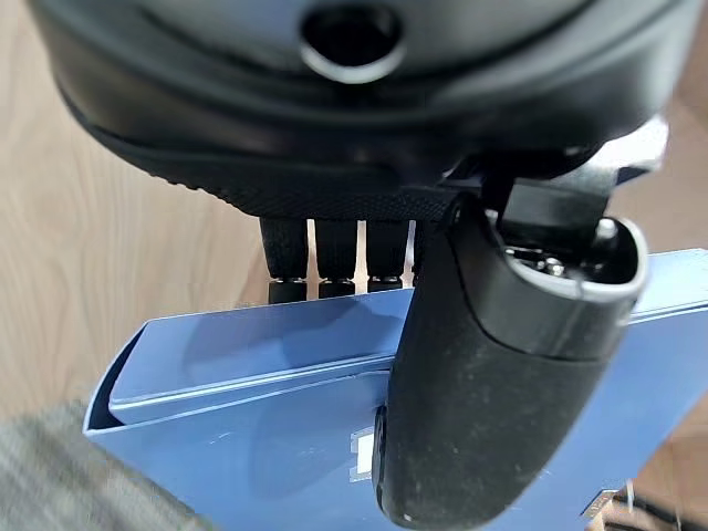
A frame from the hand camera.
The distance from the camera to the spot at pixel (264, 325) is 10 cm.
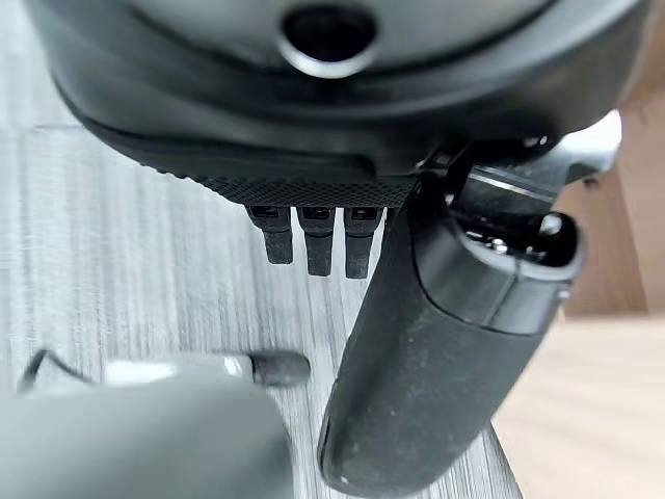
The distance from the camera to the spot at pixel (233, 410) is 8 cm.
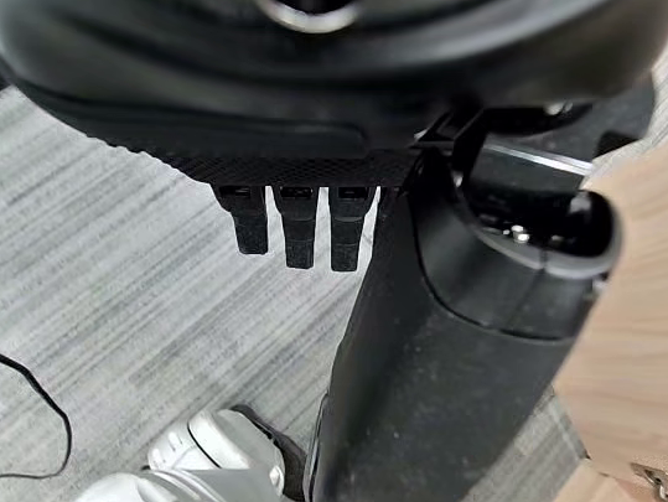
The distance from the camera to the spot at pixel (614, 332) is 42 cm.
